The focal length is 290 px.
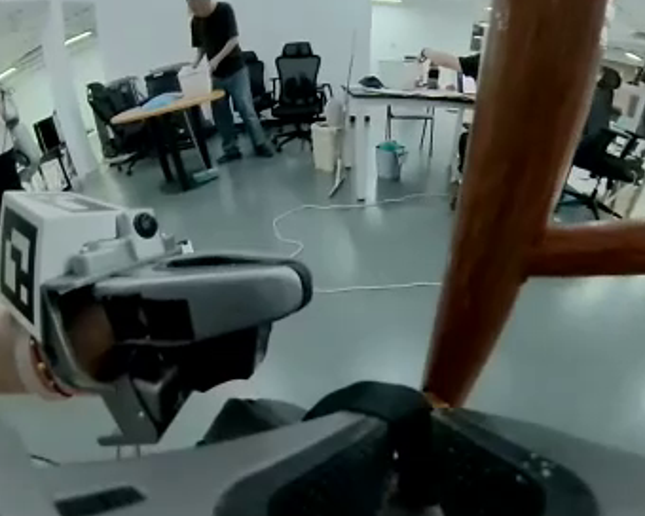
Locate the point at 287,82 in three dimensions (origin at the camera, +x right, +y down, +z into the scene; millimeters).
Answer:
(-500, -2081, 3225)

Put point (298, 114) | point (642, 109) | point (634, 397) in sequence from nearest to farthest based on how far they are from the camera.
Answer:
1. point (634, 397)
2. point (642, 109)
3. point (298, 114)

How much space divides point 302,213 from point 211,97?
4.237 feet

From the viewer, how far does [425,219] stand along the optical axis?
199.4 centimetres

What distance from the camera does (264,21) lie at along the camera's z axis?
349.2 cm

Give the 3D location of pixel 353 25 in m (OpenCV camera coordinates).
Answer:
(0.266, -3.381, 3.552)

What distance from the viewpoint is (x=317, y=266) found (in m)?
1.713

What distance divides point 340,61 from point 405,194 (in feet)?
9.430

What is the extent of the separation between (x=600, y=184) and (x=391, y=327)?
2239 mm

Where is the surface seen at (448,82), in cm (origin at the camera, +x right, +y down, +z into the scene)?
(95.6, -146.8, 198.1)

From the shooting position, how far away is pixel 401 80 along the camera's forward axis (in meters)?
1.865

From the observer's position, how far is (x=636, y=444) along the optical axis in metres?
0.605

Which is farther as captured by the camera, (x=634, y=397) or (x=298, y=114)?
(x=298, y=114)

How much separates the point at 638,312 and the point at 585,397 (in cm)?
90.7

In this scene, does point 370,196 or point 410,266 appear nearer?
point 410,266

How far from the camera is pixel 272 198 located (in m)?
2.436

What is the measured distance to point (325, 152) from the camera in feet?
8.631

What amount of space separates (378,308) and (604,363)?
121.5 cm

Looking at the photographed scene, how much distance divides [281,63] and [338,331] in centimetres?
320.8

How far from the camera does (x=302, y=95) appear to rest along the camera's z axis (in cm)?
331.3

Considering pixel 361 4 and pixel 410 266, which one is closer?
pixel 410 266

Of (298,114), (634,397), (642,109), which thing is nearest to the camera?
(634,397)

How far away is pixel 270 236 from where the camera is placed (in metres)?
2.005
